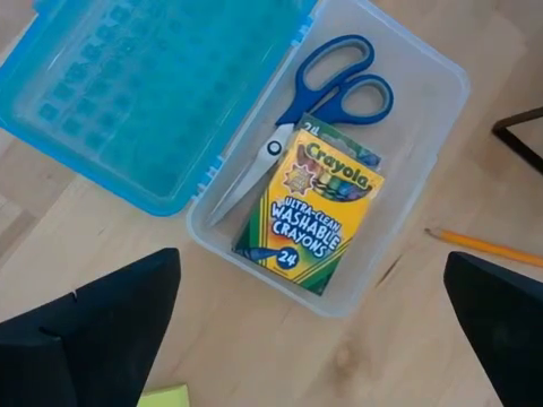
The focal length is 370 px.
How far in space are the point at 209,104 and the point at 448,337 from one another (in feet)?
0.904

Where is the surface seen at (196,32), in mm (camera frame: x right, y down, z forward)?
(-57, -130, 279)

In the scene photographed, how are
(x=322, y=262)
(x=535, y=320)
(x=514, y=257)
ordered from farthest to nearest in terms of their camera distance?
(x=514, y=257)
(x=322, y=262)
(x=535, y=320)

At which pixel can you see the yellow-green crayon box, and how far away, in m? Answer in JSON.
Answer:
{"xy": [309, 209], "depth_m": 0.255}

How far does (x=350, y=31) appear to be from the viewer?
30.0 cm

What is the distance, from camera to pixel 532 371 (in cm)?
7.3

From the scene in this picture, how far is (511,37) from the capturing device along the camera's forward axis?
13.11 inches

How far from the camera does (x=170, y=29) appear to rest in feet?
0.898

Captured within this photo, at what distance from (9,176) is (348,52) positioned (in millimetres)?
274

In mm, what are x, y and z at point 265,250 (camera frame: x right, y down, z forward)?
(-4, 33, 253)

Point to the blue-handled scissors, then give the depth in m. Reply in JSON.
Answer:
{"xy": [327, 92], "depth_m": 0.290}

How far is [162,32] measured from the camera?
0.272 meters

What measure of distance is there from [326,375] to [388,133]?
0.203 m

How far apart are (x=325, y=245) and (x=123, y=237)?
0.485 feet

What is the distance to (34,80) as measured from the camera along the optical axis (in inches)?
9.63

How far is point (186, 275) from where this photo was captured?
0.278m

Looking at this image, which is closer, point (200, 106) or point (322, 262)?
point (322, 262)

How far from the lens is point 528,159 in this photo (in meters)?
0.326

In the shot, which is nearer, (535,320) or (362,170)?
(535,320)
